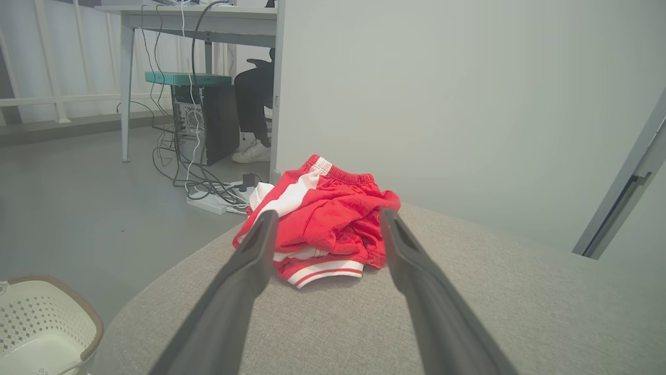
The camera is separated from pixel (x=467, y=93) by 0.64 m.
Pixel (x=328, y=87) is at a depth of 0.76 m.
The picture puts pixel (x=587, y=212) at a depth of 0.62 m.
